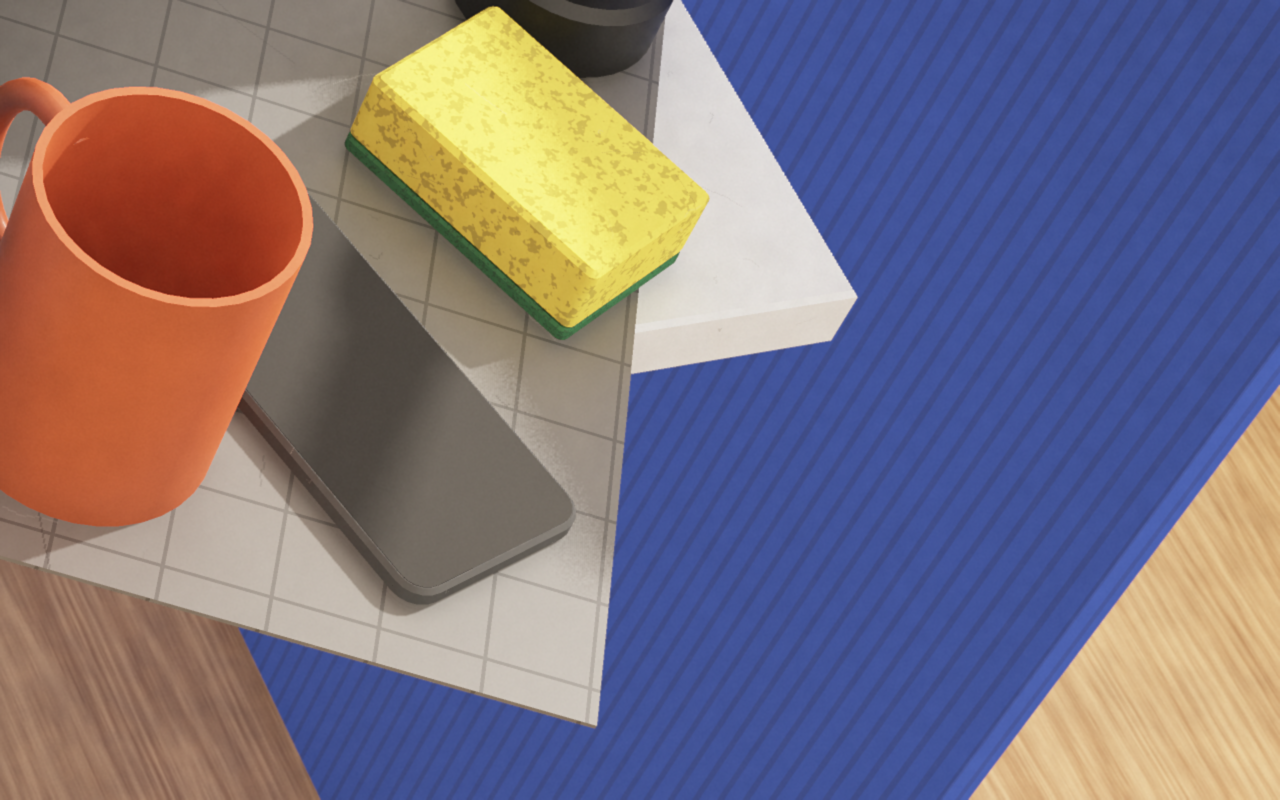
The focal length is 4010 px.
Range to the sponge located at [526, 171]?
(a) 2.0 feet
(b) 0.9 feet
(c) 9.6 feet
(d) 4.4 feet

d

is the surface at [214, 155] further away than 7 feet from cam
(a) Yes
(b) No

b

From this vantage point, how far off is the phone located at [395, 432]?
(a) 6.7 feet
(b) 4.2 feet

b

